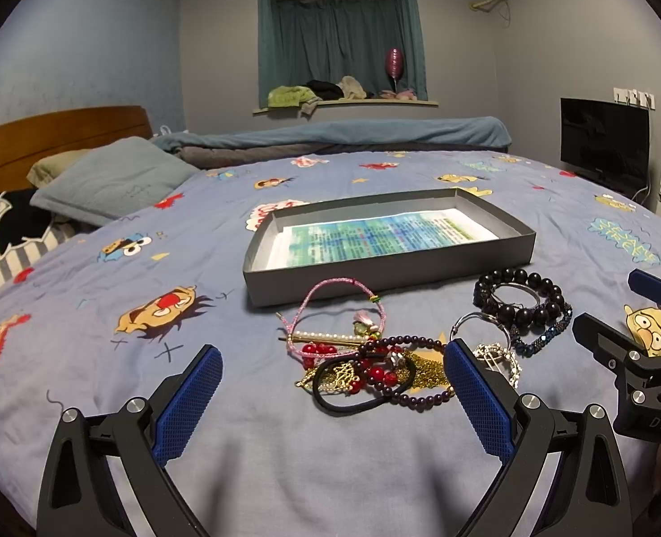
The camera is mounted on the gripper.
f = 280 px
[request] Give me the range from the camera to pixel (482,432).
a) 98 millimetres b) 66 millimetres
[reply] b) 66 millimetres
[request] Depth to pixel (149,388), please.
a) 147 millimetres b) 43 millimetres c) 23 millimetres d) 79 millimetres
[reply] a) 147 millimetres
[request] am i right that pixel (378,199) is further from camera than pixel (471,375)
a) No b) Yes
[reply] b) Yes
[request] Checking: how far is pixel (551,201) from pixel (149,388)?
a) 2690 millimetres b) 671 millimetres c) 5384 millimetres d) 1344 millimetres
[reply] b) 671 millimetres
